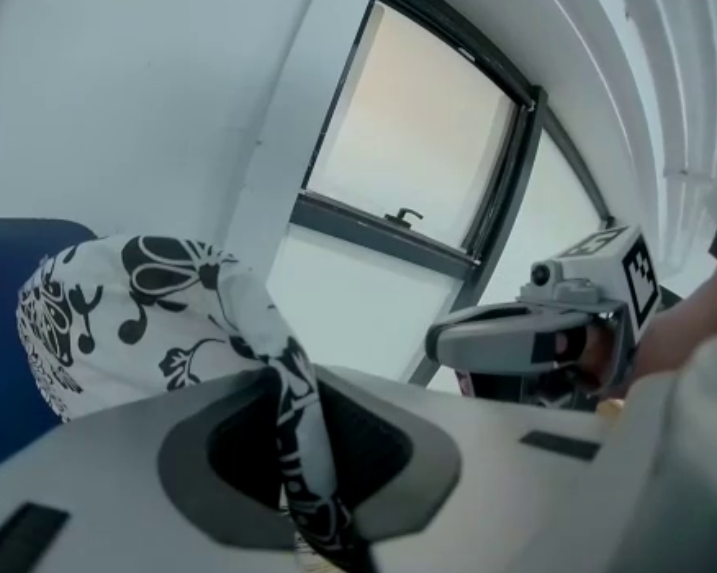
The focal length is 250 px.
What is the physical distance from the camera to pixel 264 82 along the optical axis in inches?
11.49

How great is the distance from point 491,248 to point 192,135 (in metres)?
1.130

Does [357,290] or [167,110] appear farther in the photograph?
[357,290]

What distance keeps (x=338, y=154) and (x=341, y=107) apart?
0.156 meters

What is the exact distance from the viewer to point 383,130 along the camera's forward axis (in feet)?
2.466

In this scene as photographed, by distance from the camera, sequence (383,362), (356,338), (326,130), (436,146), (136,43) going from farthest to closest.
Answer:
1. (383,362)
2. (356,338)
3. (436,146)
4. (326,130)
5. (136,43)

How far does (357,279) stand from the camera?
0.919 meters

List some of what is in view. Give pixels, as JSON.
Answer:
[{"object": "cushion", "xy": [133, 315]}, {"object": "fabric", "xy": [298, 436]}]

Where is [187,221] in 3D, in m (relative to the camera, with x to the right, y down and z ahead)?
(-0.283, -0.102, 0.337)

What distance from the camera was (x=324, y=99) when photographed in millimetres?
329

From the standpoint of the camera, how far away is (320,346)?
0.988m

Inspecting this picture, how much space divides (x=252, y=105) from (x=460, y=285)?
110.3 cm

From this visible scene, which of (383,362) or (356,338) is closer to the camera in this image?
(356,338)

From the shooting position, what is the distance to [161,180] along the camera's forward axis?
290 mm

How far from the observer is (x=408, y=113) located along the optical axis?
760mm

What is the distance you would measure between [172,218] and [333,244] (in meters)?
0.545

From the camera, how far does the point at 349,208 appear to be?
0.753 meters

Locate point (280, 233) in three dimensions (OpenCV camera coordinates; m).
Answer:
(-0.130, -0.089, 0.396)
